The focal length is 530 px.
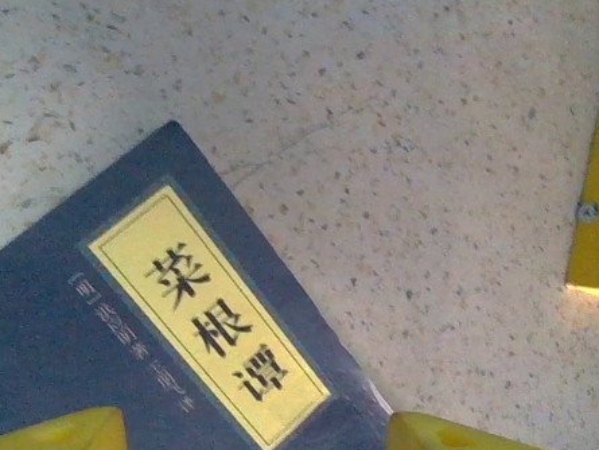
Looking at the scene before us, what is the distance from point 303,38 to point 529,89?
0.12 m

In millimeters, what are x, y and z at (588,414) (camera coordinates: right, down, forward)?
(146, 96, 275)

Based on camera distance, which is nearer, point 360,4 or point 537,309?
point 360,4

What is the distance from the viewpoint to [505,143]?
0.801 feet

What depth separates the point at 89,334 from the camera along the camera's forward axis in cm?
14.9

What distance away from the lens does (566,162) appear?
26.3cm

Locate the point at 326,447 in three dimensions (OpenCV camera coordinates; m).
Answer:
(0.009, 0.078, 0.182)

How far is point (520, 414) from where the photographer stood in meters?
0.25

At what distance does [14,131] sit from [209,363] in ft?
0.30

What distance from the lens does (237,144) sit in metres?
0.18

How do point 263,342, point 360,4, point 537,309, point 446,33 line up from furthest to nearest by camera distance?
point 537,309, point 446,33, point 360,4, point 263,342

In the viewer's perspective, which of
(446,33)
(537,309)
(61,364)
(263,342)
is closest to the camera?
(61,364)

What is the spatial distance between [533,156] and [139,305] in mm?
192

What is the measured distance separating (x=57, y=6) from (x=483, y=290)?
7.90 inches

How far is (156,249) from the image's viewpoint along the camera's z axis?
156mm

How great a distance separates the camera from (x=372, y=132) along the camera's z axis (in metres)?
0.21

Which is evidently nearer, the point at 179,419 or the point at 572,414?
the point at 179,419

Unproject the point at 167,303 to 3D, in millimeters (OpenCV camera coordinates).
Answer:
(-41, 24, 158)

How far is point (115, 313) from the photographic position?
5.96 inches

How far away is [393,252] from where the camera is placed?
0.709 feet

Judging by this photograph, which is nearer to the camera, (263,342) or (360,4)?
(263,342)

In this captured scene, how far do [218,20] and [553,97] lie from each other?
16.6 centimetres

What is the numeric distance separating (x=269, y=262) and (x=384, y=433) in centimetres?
7.8
